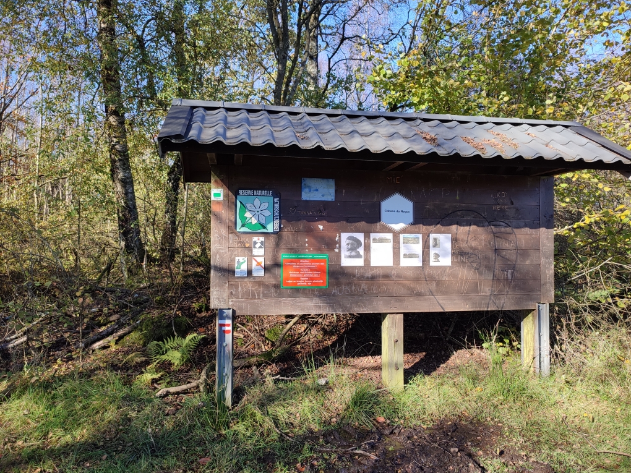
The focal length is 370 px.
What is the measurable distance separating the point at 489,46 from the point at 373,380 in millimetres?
6038

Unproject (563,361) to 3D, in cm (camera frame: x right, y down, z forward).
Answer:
(304, 153, 449)

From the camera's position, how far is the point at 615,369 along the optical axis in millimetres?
4009

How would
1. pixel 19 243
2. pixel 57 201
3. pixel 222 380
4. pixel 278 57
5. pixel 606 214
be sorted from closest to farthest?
pixel 222 380
pixel 606 214
pixel 19 243
pixel 57 201
pixel 278 57

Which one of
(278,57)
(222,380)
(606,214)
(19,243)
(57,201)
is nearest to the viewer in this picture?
(222,380)

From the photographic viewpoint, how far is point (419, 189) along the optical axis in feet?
12.9

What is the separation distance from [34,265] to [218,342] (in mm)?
3417

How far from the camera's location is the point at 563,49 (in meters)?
5.87

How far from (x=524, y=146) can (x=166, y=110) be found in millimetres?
6296

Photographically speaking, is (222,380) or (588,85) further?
(588,85)

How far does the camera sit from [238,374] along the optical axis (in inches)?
173

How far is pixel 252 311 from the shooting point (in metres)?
3.63

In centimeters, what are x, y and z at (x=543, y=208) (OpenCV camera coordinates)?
(259, -32, 417)

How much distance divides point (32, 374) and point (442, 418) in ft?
14.2

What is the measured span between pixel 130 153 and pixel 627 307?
339 inches

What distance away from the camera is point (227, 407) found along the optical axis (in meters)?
3.59

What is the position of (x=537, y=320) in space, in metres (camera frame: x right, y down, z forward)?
(2.52, 0.95, 4.16)

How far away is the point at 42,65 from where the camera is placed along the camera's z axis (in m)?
6.36

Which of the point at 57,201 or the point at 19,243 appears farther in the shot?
the point at 57,201

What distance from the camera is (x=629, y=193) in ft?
18.1

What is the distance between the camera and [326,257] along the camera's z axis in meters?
3.75

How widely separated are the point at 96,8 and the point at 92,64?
45.7 inches

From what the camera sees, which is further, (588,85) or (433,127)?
(588,85)
